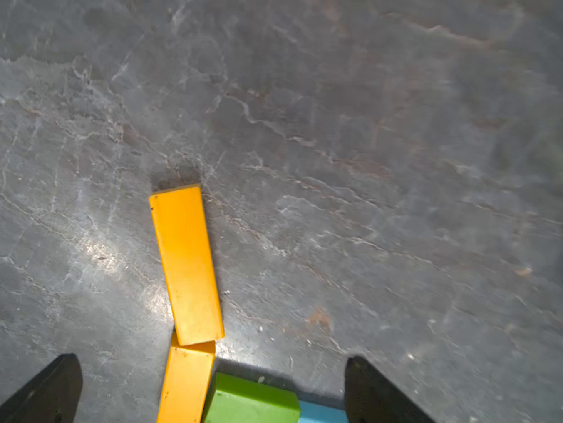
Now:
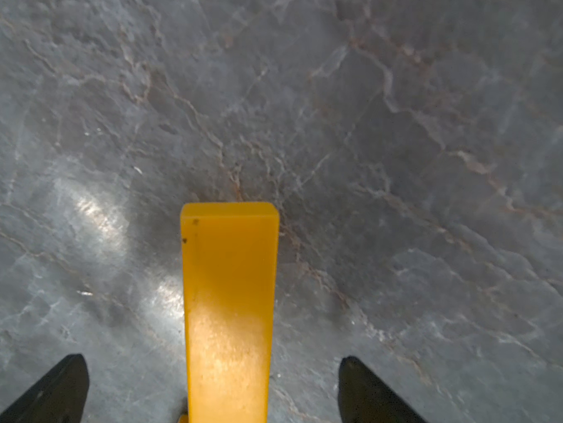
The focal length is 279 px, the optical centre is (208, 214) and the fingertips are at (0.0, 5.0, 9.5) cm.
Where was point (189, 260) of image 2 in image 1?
[157, 220]
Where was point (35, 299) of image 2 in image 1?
[73, 268]
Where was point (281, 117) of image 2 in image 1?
[195, 136]
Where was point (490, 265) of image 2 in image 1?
[332, 197]
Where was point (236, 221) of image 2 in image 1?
[177, 193]
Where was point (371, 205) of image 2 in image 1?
[255, 174]
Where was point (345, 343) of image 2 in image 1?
[264, 262]
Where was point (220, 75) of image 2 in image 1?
[159, 121]
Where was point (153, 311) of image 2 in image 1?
[144, 262]
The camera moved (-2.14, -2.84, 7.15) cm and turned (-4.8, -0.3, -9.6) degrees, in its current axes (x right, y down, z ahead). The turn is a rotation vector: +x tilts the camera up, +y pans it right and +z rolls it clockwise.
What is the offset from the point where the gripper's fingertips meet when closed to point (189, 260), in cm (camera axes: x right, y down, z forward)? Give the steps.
Match in image 1: (157, 220)
Lens distortion: small
With the camera's turn undone = (157, 220) rotated by (4.8, 0.3, 9.6) degrees = (160, 188)
Parallax in y = 188 − 260 = -72 px
Pixels from centre = 188 − 214 = -26 px
Depth = (focal length × move down − pixels from centre × move ahead) ÷ parallax = (279 × (-2.84) − (-26) × 7.15) ÷ (-72) = (-792.36 − (-185.9)) ÷ (-72) = -606.46 ÷ (-72) = 8.4 cm
Right of the camera = (x − centre x) × depth ÷ focal length = (189 − 208) × 8.4 ÷ 279 = -0.6 cm
Down from the camera = (y − centre y) × depth ÷ focal length = (260 − 214) × 8.4 ÷ 279 = 1.4 cm
From the fingertips = (right, down, depth) − fingertips = (-0.6, 1.4, 8.4) − (0.0, 5.0, 9.5) = (-0.6, -3.6, -1.1) cm
Between the fingers? no
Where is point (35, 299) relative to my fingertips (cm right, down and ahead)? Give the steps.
Match in image 1: (73, 268)
Lens distortion: small
With the camera's turn undone = (73, 268) rotated by (4.8, 0.3, 9.6) degrees = (71, 221)
Parallax in y = 221 − 299 = -78 px
Pixels from centre = 221 − 214 = 7 px
Depth = (focal length × move down − pixels from centre × move ahead) ÷ parallax = (279 × (-2.84) − 7 × 7.15) ÷ (-78) = (-792.36 − 50.05) ÷ (-78) = -842.41 ÷ (-78) = 10.8 cm
Right of the camera ≈ -6.7 cm
Down from the camera ≈ 3.1 cm
From the fingertips = (right, down, depth) − fingertips = (-6.7, 3.1, 10.8) − (0.0, 5.0, 9.5) = (-6.7, -1.9, 1.3) cm
Between the fingers? no
